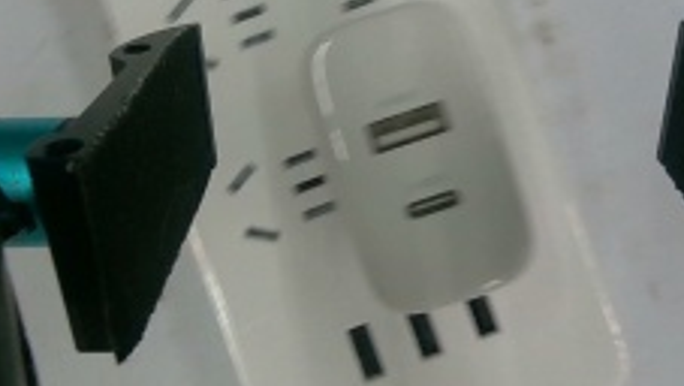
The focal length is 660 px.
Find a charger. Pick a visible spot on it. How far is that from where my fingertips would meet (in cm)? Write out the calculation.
Where the fingertips would meet: pixel (436, 140), depth: about 11.2 cm
Charger: pixel (426, 152), depth: about 15.1 cm
Forward = object depth - fingertip depth = 15.1 - 11.2 = 3.9 cm
Right of the fingertips: about 0.1 cm
Down from the fingertips: about 0.5 cm
Distance = sqrt(forward^2 + right^2 + down^2) = sqrt(3.9^2 + 0.1^2 + 0.5^2) = 3.9 cm
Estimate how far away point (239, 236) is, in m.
0.150
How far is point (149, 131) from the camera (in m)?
0.088
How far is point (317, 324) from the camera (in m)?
0.150
